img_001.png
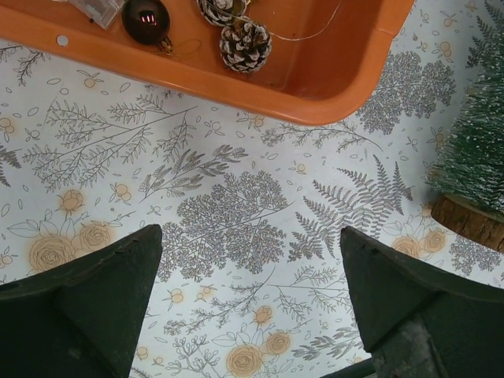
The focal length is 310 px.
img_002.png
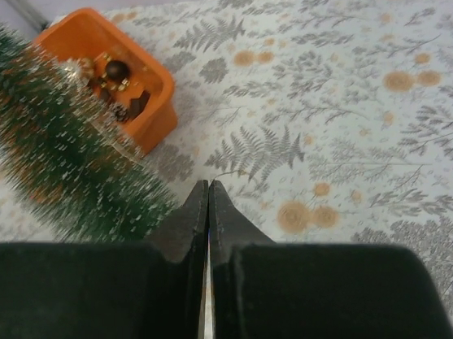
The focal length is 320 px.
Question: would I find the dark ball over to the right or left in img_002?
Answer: left

